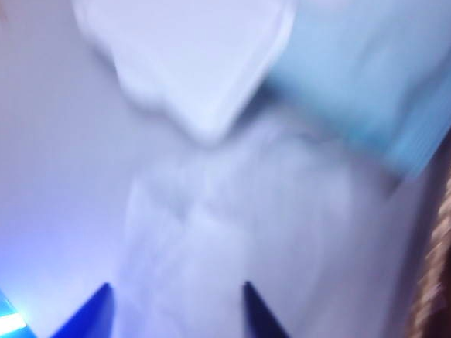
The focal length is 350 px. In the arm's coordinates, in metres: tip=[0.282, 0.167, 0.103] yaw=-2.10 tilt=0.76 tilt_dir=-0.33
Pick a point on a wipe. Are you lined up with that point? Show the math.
Wipe: pixel (214, 222)
Going straight down, the gripper lands at: (224, 257)
Offset right in the picture ≈ -0.005 m
Offset up in the picture ≈ 0.017 m
Picture right, in the arm's axes = (cos(yaw), sin(yaw)) = (cos(-2.10), sin(-2.10)) = (-0.505, -0.863)
Picture up, in the arm's axes = (-sin(yaw), cos(yaw)) = (0.863, -0.505)
Move = offset right × picture right + offset up × picture up = -0.005 × (-0.505, -0.863) + 0.017 × (0.863, -0.505) = (0.017, -0.004) m
New position = tip + move = (0.282, 0.167) + (0.017, -0.004) = (0.299, 0.163) m
Distance to move = √(0.017² + (-0.004)²) = 0.017 m
Lined up (within 0.02 m)? 0.017 < 0.02, so yes
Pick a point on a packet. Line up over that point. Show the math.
Packet: pixel (362, 82)
Going straight down, the gripper lands at: (224, 257)
Offset right in the picture ≈ 0.057 m
Offset up in the picture ≈ 0.069 m
Picture right, in the arm's axes = (cos(yaw), sin(yaw)) = (cos(-2.10), sin(-2.10)) = (-0.505, -0.863)
Picture up, in the arm's axes = (-sin(yaw), cos(yaw)) = (0.863, -0.505)
Move = offset right × picture right + offset up × picture up = 0.057 × (-0.505, -0.863) + 0.069 × (0.863, -0.505) = (0.031, -0.084) m
New position = tip + move = (0.282, 0.167) + (0.031, -0.084) = (0.313, 0.083) m
Distance to move = √(0.031² + (-0.084)²) = 0.090 m
Lined up before the move (within 0.02 m)? 0.090 ≥ 0.02, so no
